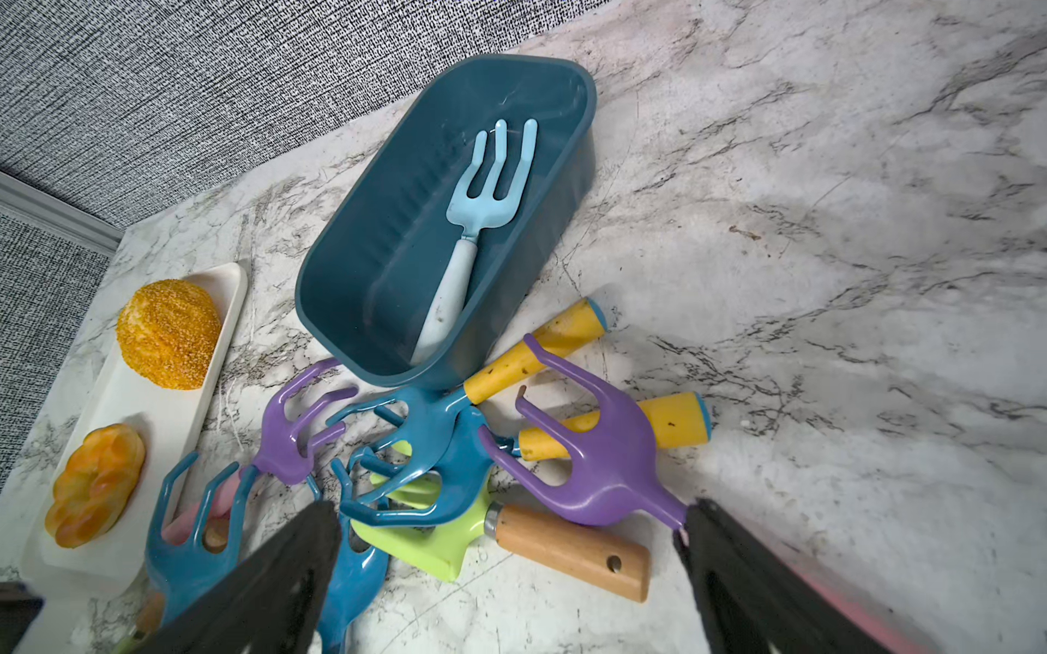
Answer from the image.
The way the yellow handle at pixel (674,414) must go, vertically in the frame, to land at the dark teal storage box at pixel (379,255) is up.
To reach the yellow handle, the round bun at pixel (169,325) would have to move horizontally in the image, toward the right.
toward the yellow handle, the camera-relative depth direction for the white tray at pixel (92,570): closer
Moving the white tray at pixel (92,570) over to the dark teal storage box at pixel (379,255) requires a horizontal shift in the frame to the right.
